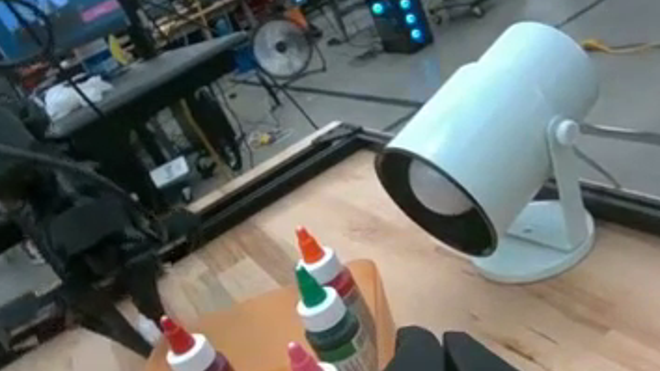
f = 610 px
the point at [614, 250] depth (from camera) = 0.447 m
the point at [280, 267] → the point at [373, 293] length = 0.244 m
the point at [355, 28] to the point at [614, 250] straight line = 5.010 m
